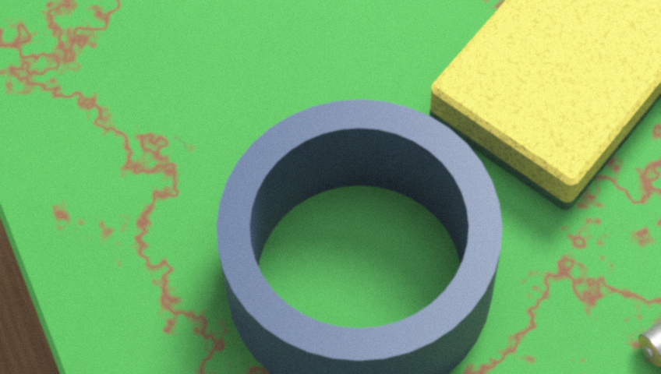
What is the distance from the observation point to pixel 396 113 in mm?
630

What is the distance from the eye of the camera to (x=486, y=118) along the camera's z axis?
0.655 meters

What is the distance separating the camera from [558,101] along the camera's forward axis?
2.156 feet

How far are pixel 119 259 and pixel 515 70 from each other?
16.5 centimetres

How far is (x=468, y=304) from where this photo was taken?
0.598m

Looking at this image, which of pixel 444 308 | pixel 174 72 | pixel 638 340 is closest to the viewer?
pixel 444 308

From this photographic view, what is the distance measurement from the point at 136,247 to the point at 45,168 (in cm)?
4.9

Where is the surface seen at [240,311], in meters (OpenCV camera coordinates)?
(-0.031, 0.043, 0.611)

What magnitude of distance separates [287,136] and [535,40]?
0.108 metres

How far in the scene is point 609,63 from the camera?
2.177 feet

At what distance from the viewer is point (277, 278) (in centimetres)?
65.5

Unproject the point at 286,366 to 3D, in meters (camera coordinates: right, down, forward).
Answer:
(-0.015, 0.063, 0.618)

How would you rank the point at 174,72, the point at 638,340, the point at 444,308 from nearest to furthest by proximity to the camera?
the point at 444,308
the point at 638,340
the point at 174,72

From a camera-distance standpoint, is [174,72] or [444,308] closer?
[444,308]

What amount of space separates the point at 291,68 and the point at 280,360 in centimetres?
13.2

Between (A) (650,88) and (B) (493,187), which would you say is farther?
(A) (650,88)

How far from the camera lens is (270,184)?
24.80 inches

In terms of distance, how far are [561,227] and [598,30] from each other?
7.6cm

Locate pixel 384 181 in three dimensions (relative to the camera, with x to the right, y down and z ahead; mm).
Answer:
(20, -2, 664)

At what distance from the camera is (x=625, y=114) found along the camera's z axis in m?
0.654

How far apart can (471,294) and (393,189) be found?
0.268 ft

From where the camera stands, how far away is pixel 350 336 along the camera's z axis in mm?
594
